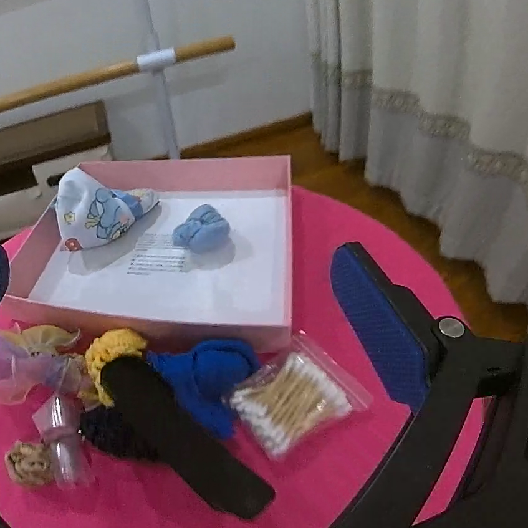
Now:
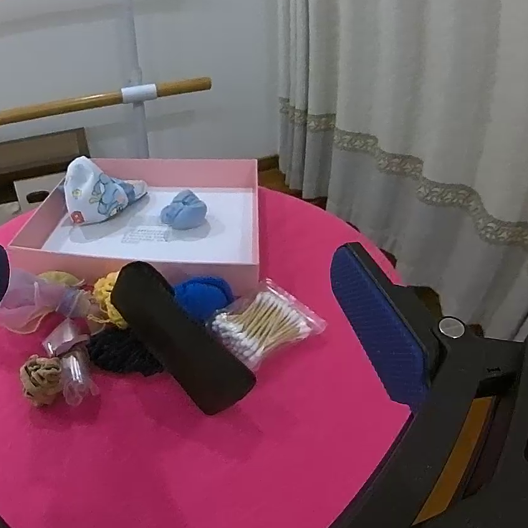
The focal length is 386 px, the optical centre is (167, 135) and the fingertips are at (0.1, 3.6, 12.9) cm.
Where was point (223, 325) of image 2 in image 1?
[243, 406]
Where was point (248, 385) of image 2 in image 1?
[265, 498]
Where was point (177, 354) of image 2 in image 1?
[177, 453]
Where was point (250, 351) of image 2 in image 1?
[274, 444]
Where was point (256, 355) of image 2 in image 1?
[281, 448]
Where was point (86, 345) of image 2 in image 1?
[77, 431]
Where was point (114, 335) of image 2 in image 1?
[110, 415]
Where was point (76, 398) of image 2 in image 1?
[69, 485]
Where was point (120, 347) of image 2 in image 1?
[118, 430]
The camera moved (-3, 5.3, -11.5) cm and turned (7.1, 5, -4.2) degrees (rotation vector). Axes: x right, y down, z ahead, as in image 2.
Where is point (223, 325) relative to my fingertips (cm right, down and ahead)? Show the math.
Same point in image 1: (243, 406)
Lens distortion: too large to triangulate
Estimated depth ≈ 31.6 cm
Right of the camera ≈ 5.0 cm
Down from the camera ≈ 17.2 cm
Offset = (right, down, depth) − fingertips = (5.0, 17.2, 31.6) − (0.1, 3.6, 12.9) = (4.9, 13.6, 18.7) cm
Would the fingertips close on that exact spot? no
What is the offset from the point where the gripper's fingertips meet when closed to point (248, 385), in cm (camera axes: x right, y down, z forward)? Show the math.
Same point in image 1: (265, 498)
Lens distortion: too large to triangulate
Estimated depth ≈ 23.1 cm
Right of the camera ≈ 5.8 cm
Down from the camera ≈ 18.0 cm
Offset = (right, down, depth) − fingertips = (5.8, 18.0, 23.1) − (0.1, 3.6, 12.9) = (5.7, 14.4, 10.2) cm
Would the fingertips close on that exact spot? no
